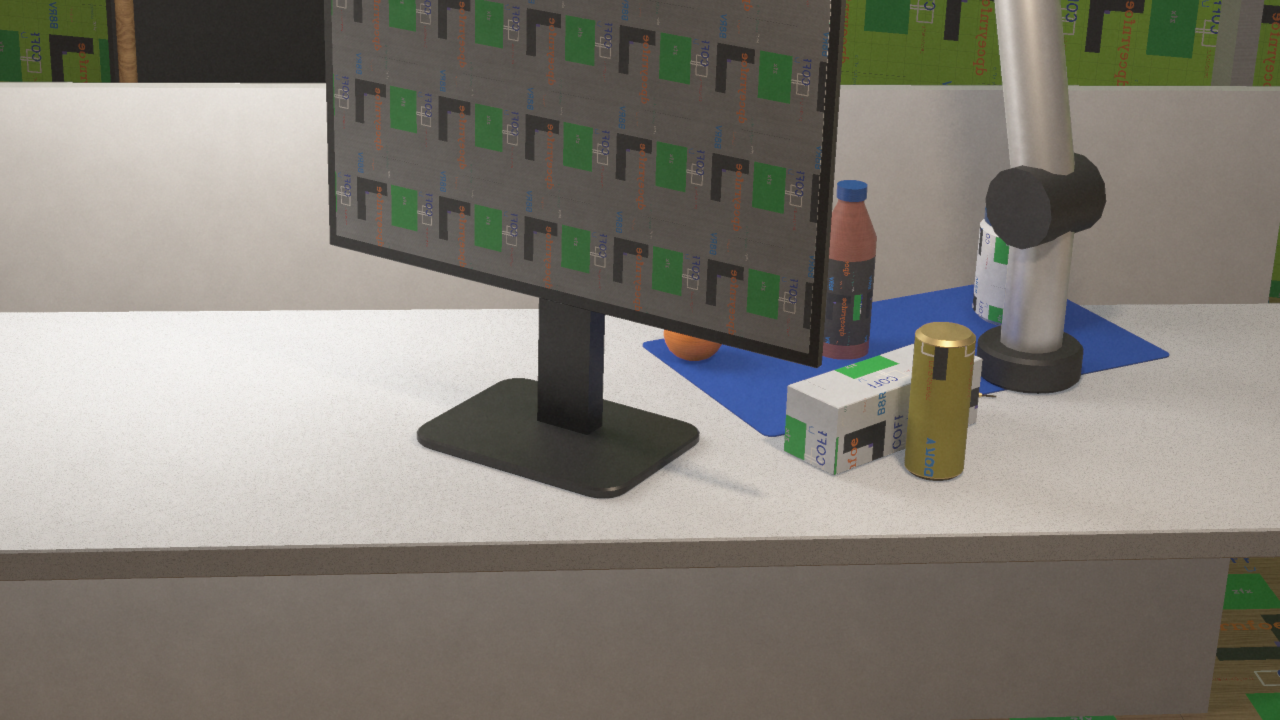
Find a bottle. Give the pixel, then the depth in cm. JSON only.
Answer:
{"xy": [850, 274], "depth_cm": 220.4}

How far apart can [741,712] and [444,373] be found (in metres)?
0.95

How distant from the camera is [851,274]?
220.4 centimetres

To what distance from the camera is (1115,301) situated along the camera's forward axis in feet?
9.09

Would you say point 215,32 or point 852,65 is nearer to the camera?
point 215,32

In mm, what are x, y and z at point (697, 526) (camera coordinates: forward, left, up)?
(1894, -48, -140)

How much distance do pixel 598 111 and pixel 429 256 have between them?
0.25m

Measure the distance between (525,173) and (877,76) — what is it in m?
2.64

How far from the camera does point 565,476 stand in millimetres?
1953

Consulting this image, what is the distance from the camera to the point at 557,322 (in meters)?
2.01

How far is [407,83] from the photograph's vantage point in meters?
2.00

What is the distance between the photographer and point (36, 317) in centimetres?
228.3

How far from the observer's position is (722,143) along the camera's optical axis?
1848 mm

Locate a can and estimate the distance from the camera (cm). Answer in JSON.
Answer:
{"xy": [939, 400], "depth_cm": 195.6}

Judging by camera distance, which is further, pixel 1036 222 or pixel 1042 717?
pixel 1042 717

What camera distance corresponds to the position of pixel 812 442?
78.78 inches

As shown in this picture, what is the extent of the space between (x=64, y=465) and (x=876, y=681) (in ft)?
4.33

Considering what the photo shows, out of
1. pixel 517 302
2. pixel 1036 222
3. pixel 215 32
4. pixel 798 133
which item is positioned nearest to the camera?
pixel 798 133

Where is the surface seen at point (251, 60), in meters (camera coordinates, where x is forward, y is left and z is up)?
(3.484, 0.603, 0.465)
